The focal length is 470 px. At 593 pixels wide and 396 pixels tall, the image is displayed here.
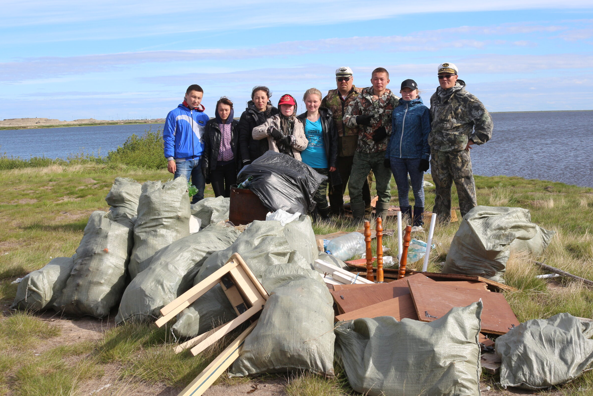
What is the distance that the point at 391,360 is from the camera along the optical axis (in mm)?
2581

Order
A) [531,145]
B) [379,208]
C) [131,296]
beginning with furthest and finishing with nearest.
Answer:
[531,145] > [379,208] > [131,296]

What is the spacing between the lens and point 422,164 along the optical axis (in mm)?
6082

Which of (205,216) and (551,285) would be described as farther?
(205,216)

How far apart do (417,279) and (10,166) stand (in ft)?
69.6

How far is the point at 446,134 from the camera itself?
19.4 ft

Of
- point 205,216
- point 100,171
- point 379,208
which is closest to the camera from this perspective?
point 205,216

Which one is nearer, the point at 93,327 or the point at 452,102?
the point at 93,327

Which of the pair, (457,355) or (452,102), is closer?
(457,355)

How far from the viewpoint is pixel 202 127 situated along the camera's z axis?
6.47 metres

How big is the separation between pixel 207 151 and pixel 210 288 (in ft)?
11.9

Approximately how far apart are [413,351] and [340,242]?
102 inches

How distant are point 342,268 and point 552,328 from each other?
1907 mm

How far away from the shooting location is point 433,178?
254 inches

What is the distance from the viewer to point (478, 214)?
4.10 m

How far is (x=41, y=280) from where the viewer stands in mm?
3890

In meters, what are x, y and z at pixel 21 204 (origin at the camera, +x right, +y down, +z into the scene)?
(-5.88, 0.14, 10.08)

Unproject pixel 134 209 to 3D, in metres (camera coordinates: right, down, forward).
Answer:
(-1.65, 0.12, 4.79)

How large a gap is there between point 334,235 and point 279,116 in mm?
1783

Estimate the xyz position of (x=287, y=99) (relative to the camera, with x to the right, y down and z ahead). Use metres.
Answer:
(-0.12, -1.29, 6.14)

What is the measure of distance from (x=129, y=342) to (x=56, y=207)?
7.36 meters

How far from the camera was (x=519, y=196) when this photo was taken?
10164 mm

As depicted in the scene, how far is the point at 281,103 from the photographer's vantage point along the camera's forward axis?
616cm
